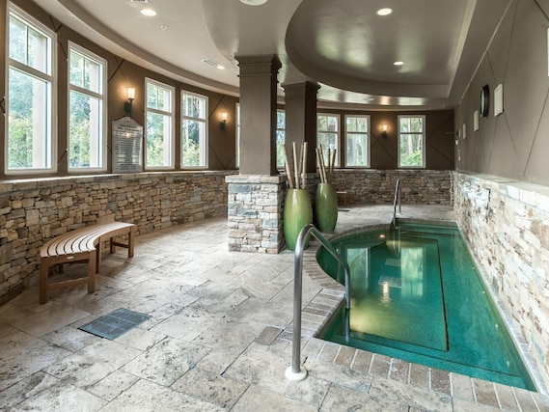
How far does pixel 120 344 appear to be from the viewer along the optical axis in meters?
2.35

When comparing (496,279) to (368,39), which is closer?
(496,279)

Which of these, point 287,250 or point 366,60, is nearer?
point 287,250

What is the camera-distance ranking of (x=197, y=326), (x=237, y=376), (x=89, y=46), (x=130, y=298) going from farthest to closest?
(x=89, y=46)
(x=130, y=298)
(x=197, y=326)
(x=237, y=376)

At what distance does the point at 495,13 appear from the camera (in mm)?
3774

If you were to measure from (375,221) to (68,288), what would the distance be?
5.72 metres

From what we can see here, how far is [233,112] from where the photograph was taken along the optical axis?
8822 mm

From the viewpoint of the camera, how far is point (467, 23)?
14.3 feet

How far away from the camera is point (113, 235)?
417 centimetres

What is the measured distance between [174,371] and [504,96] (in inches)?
160

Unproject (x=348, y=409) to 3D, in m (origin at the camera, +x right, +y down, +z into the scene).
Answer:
(0.36, 1.00, 1.76)

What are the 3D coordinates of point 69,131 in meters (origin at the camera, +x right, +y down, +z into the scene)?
(-2.86, -1.04, 4.89)

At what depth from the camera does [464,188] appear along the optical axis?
20.5 ft

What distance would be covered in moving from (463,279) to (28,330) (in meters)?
4.35

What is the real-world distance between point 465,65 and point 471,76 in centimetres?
79

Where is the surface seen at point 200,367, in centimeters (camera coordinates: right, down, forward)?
(-44, 96, 211)

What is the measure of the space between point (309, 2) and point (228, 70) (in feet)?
10.1

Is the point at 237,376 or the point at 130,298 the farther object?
the point at 130,298

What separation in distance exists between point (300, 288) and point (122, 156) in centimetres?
495

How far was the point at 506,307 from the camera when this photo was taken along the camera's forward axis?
3.14 meters

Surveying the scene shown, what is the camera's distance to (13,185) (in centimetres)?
313

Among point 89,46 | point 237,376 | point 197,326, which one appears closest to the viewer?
point 237,376

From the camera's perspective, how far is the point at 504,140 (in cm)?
389
